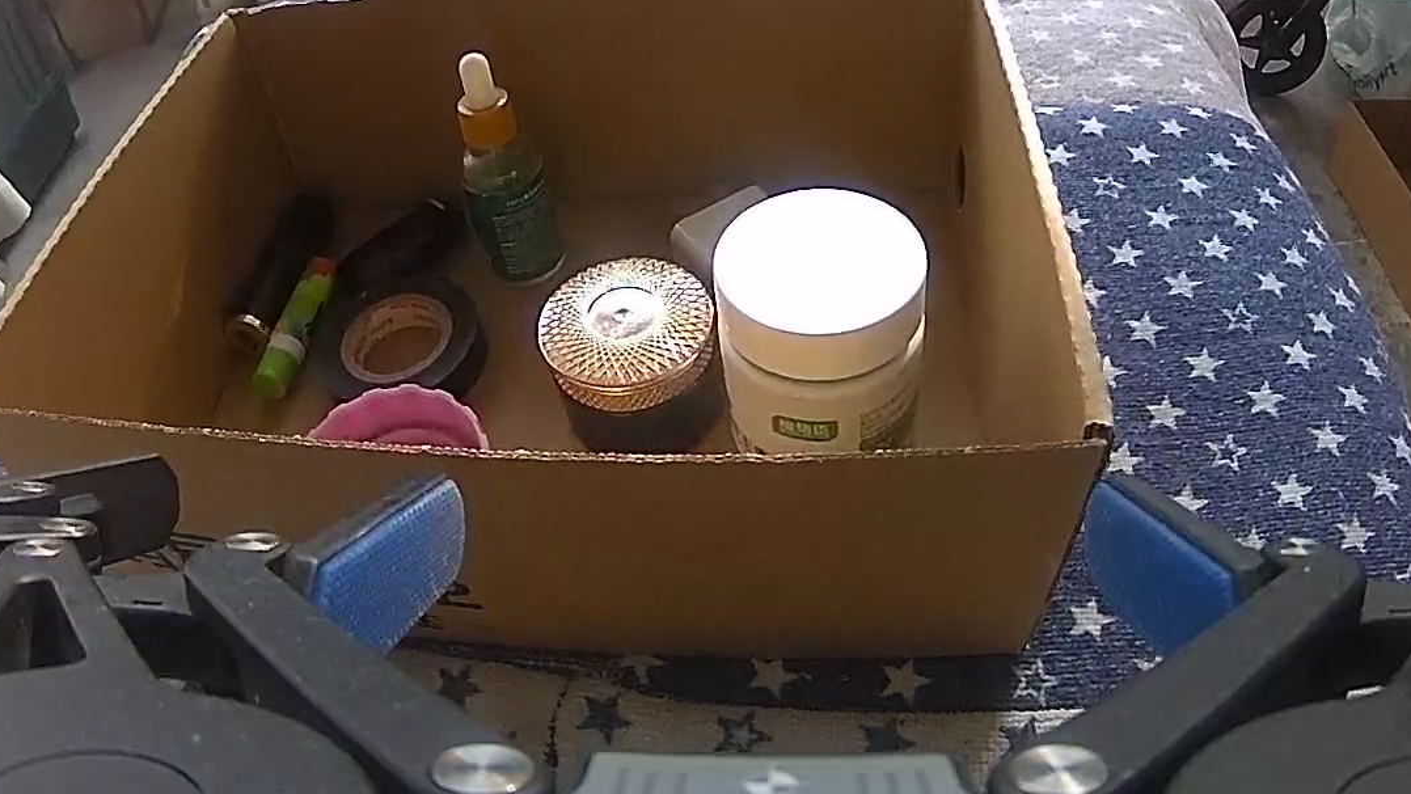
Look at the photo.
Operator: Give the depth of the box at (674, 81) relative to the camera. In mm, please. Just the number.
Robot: 419
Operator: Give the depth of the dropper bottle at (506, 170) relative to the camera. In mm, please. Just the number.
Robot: 373
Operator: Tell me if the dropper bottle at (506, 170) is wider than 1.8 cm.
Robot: Yes.
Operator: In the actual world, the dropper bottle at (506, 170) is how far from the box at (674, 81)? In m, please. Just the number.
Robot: 0.087
